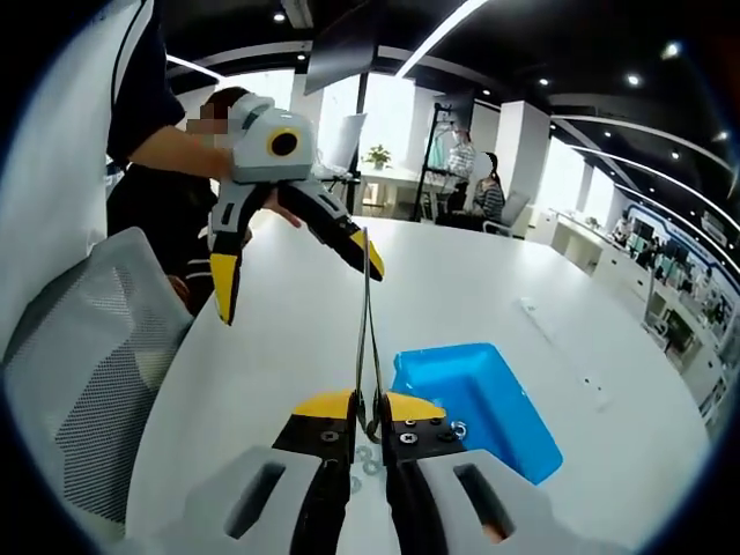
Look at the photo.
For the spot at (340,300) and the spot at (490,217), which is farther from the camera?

spot at (490,217)

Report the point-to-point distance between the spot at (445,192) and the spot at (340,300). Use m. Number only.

2.18

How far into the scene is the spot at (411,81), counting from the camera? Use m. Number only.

3.14

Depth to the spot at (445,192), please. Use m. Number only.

2.20

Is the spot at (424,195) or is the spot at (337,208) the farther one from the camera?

spot at (424,195)

